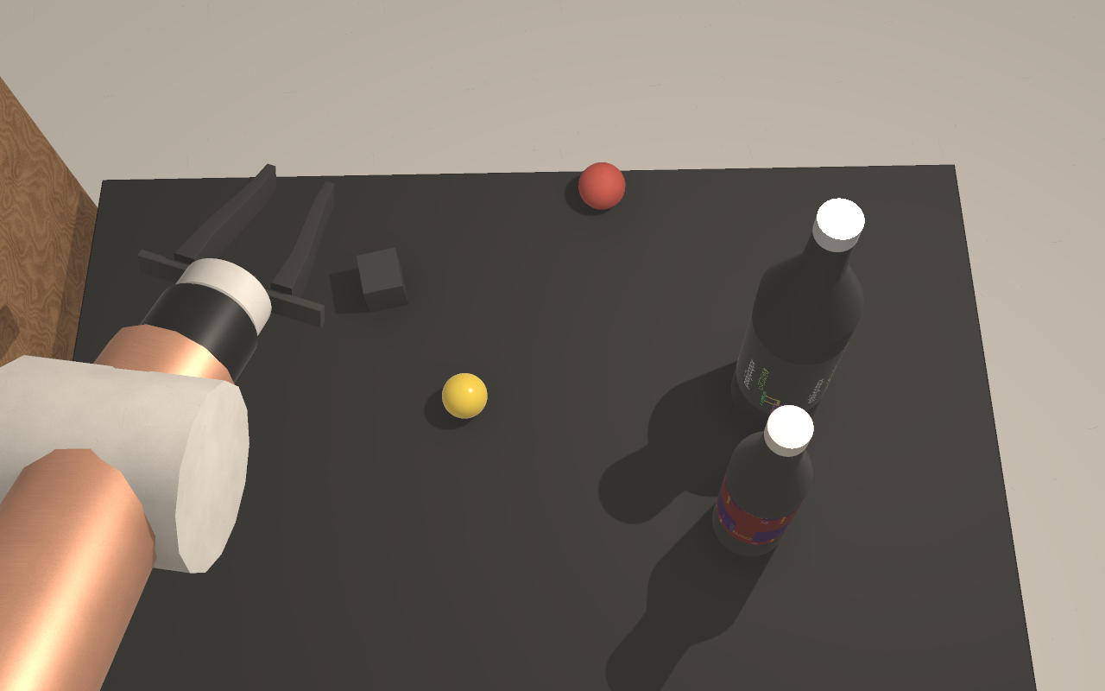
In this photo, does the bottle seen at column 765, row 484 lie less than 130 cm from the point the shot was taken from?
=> Yes.
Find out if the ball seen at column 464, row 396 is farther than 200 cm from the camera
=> No.
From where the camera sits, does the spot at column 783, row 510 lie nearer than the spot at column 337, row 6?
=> Yes.
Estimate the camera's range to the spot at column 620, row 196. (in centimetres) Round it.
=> 110 cm.
